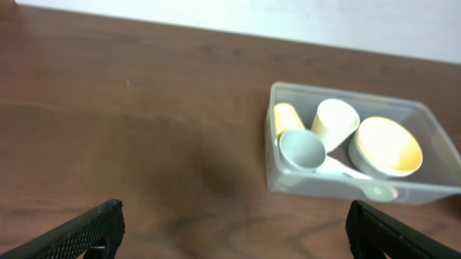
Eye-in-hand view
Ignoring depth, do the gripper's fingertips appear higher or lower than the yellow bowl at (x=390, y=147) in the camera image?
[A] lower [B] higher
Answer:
A
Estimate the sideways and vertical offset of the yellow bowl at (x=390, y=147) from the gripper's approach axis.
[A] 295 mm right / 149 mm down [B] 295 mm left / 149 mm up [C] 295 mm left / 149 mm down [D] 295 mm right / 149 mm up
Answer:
A
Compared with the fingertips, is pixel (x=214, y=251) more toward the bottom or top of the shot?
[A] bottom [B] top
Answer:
A
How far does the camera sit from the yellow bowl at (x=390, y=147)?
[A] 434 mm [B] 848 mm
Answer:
A
